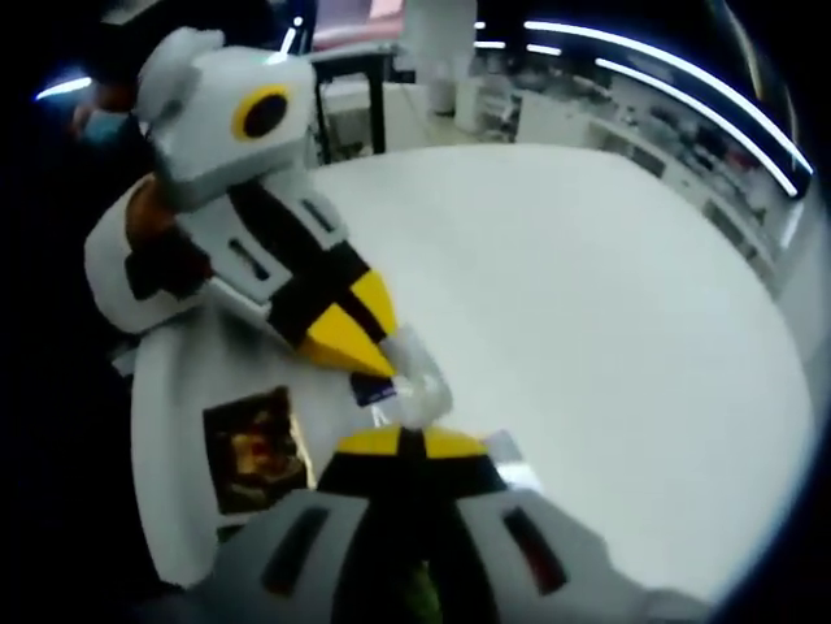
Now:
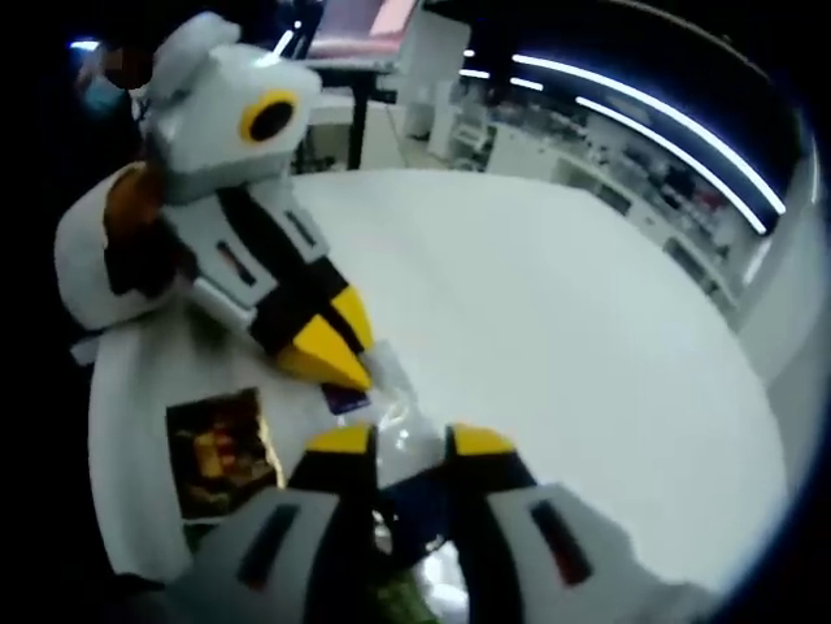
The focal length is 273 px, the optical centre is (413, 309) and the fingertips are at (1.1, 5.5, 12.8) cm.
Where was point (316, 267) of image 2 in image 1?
[334, 253]
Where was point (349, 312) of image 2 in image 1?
[370, 298]
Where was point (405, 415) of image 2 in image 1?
[434, 403]
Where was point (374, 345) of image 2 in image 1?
[398, 330]
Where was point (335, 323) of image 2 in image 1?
[353, 310]
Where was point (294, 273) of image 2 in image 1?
[309, 263]
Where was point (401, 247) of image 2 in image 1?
[426, 227]
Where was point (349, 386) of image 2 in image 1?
[374, 375]
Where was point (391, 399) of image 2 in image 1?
[419, 387]
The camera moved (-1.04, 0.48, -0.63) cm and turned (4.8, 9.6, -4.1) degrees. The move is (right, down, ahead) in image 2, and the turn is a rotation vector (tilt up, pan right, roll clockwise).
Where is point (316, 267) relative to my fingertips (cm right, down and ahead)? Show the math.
Same point in image 1: (334, 253)
Lens distortion: too large to triangulate
Estimated depth ≈ 13.7 cm
Right of the camera ≈ -5.2 cm
Down from the camera ≈ -2.2 cm
Offset = (right, down, depth) - fingertips = (-5.2, -2.2, 13.7) - (1.1, 5.5, 12.8) = (-6.3, -7.7, 0.9) cm
Would closing now pinch that exact spot? no
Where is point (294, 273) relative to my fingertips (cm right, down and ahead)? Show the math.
Same point in image 1: (309, 263)
Lens distortion: too large to triangulate
Estimated depth ≈ 13.4 cm
Right of the camera ≈ -6.3 cm
Down from the camera ≈ -1.9 cm
Offset = (right, down, depth) - fingertips = (-6.3, -1.9, 13.4) - (1.1, 5.5, 12.8) = (-7.4, -7.4, 0.6) cm
Would closing now pinch that exact spot? no
